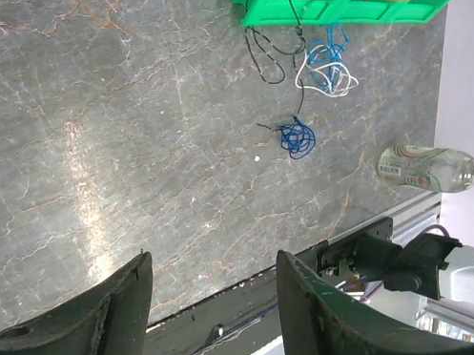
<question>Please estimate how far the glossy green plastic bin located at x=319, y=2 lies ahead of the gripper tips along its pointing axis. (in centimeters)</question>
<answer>33.7 cm</answer>
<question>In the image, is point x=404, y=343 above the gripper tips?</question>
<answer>No</answer>
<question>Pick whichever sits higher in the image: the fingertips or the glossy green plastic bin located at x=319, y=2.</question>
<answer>The glossy green plastic bin located at x=319, y=2</answer>
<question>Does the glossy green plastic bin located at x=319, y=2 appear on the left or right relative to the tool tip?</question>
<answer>Right</answer>
